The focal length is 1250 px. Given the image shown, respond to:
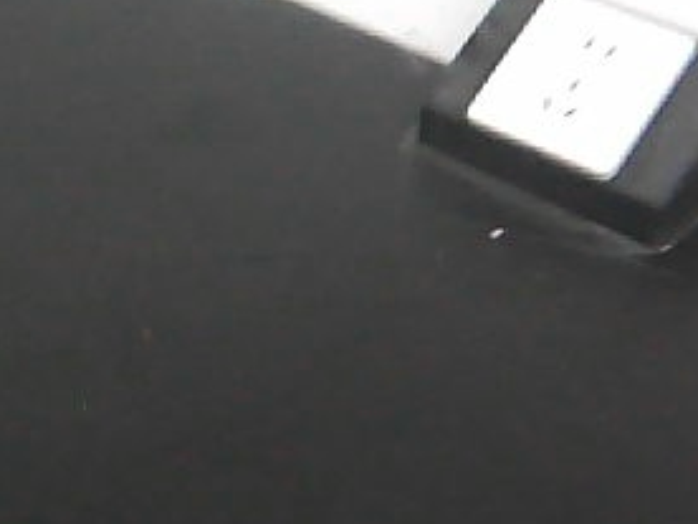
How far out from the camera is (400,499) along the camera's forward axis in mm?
453

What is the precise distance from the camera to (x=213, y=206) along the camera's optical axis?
0.604 meters

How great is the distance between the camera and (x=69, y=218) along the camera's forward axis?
0.591 m

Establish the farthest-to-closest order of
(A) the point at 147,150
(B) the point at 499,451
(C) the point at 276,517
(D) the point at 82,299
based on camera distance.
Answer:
(A) the point at 147,150 > (D) the point at 82,299 > (B) the point at 499,451 > (C) the point at 276,517

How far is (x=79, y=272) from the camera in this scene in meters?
0.557

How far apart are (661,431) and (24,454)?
0.244 meters

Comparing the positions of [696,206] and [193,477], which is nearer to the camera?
[193,477]

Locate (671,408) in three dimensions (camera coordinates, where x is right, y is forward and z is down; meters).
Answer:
(0.132, 0.499, 0.060)

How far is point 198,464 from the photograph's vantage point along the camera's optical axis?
1.523ft

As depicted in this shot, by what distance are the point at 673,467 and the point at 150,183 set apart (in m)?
0.290

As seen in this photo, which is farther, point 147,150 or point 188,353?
point 147,150

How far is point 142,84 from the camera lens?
699 mm

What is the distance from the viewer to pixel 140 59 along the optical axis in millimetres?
722

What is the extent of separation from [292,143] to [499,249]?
13.5 cm

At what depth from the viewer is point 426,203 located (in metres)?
0.614

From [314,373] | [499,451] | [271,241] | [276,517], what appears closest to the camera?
[276,517]

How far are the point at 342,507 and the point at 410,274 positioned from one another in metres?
0.148

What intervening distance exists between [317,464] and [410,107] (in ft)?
0.924

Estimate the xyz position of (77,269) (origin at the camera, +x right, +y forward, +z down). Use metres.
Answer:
(-0.119, 0.559, 0.004)

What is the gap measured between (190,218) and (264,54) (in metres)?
0.173

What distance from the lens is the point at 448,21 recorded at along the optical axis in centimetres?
73.0

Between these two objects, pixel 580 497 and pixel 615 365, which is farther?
pixel 615 365

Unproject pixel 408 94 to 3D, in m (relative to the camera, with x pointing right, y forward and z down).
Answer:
(0.034, 0.705, -0.094)
